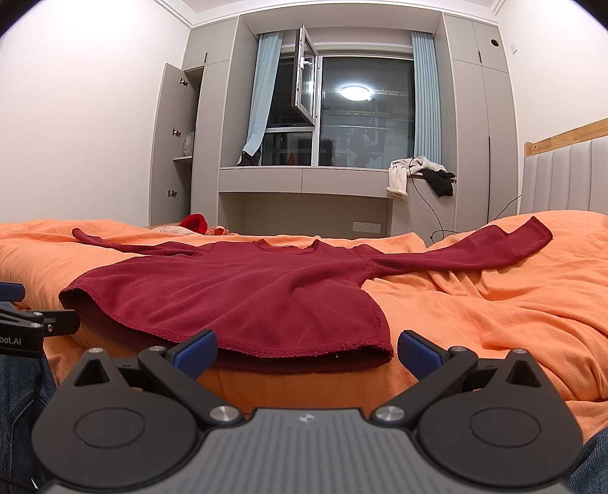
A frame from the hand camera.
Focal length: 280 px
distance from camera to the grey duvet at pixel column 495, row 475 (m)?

Grey duvet not visible.

